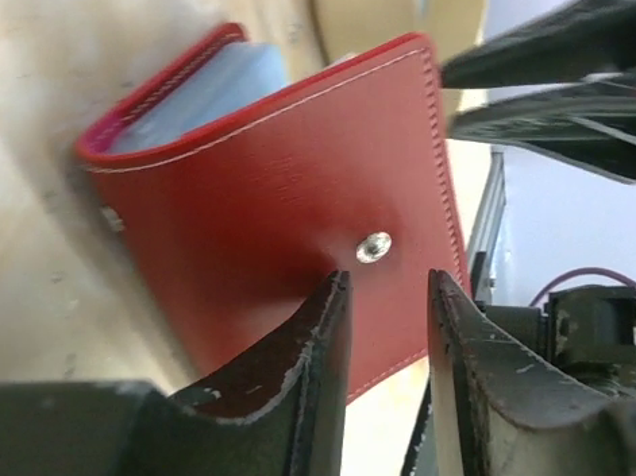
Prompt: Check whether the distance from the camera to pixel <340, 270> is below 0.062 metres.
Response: No.

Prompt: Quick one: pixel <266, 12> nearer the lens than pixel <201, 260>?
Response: No.

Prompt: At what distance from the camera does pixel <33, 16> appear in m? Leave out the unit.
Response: 0.115

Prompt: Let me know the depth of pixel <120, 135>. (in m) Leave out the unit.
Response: 0.130

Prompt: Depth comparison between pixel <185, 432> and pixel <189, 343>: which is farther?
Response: pixel <189, 343>

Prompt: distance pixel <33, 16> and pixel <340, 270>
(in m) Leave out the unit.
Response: 0.084

